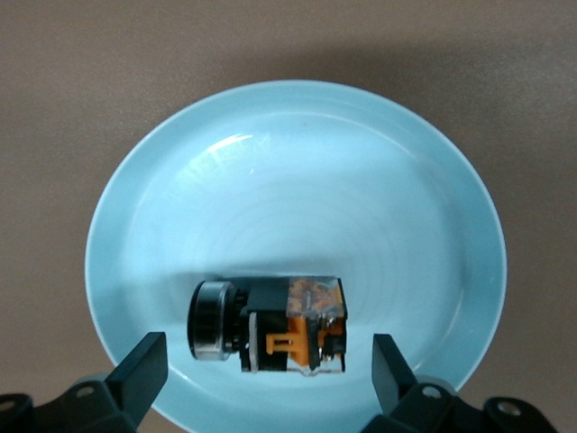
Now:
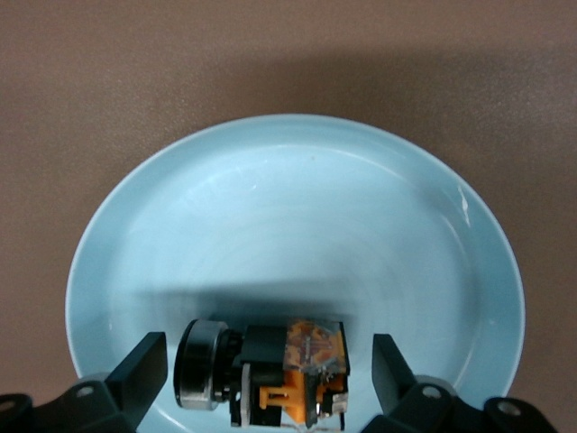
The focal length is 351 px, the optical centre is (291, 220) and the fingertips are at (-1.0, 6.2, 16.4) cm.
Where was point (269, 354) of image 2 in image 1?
[272, 303]
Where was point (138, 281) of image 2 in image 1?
[149, 253]
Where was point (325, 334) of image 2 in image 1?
[325, 288]
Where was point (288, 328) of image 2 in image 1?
[290, 285]
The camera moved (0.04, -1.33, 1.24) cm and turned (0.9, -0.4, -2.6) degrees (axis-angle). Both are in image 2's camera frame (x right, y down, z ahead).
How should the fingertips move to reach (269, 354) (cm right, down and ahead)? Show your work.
Match in image 1: (272, 303)
Lens distortion: small
Without the rotation = (272, 303) rotated by (-0.9, 0.4, 2.6) degrees = (271, 308)
Disparity in y = 308 - 354 = -46 px
Pixels from centre = 308 - 220 = 88 px
Depth = (focal length * move down - pixels from centre * move ahead) / disparity = (351 * (-1.33) - 88 * 1.24) / (-46) = (-466.83 - 109.12) / (-46) = -575.95 / (-46) = 12.5 cm
Right of the camera = (x - centre x) * depth / focal length = (269 - 291) * 12.5 / 351 = -0.8 cm
Down from the camera = (y - centre y) * depth / focal length = (354 - 220) * 12.5 / 351 = 4.8 cm
From the fingertips = (right, down, depth) - fingertips = (-0.8, 4.8, 12.5) - (-1.0, 6.2, 16.4) = (0.2, -1.4, -3.9) cm
Is that point where the fingertips would close? maybe
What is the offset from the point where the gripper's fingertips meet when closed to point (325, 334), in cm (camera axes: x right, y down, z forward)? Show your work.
Match in image 1: (325, 288)
Lens distortion: small
Without the rotation = (325, 288) rotated by (-0.9, 0.4, 2.6) degrees = (324, 295)
Disparity in y = 295 - 334 = -39 px
Pixels from centre = 295 - 220 = 75 px
Depth = (focal length * move down - pixels from centre * move ahead) / disparity = (351 * (-1.33) - 75 * 1.24) / (-39) = (-466.83 - 93) / (-39) = -559.83 / (-39) = 14.4 cm
Right of the camera = (x - centre x) * depth / focal length = (325 - 291) * 14.4 / 351 = 1.4 cm
Down from the camera = (y - centre y) * depth / focal length = (334 - 220) * 14.4 / 351 = 4.7 cm
From the fingertips = (right, down, depth) - fingertips = (1.4, 4.7, 14.4) - (-1.0, 6.2, 16.4) = (2.4, -1.5, -2.0) cm
Is that point where the fingertips would close? maybe
